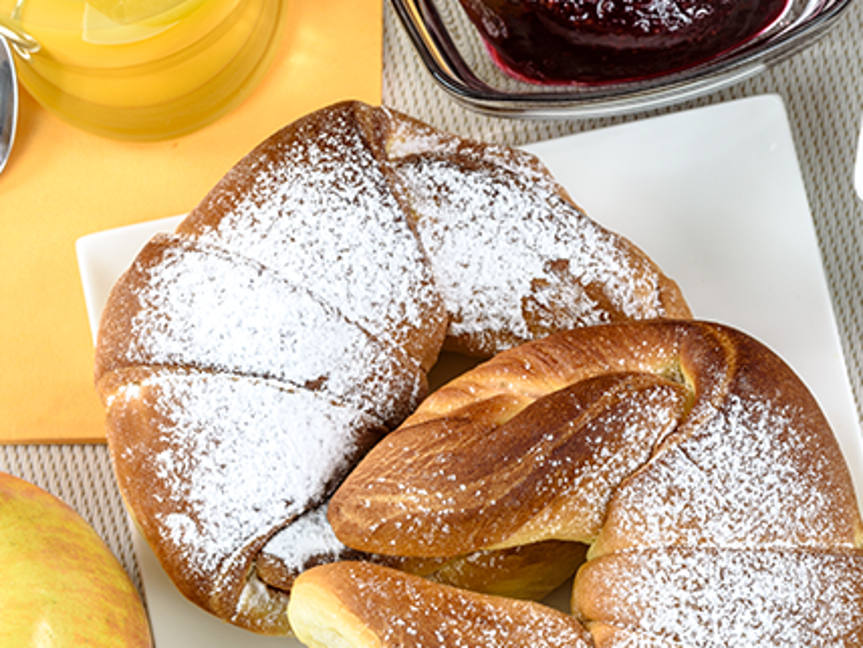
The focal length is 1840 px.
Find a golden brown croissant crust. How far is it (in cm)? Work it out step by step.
Location: (329, 330)
Opposite edges: (124, 499), (535, 160)
Apparent size = √((535 - 124)² + (499 - 160)²) = 533 px
Actual size ≈ 11.9 cm
Depth = focal length · actual size / apparent size = 1840 · 11.9 / 533 = 41.1 cm
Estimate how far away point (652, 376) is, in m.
0.398
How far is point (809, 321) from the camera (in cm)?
45.5
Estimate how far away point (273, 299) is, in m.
0.408
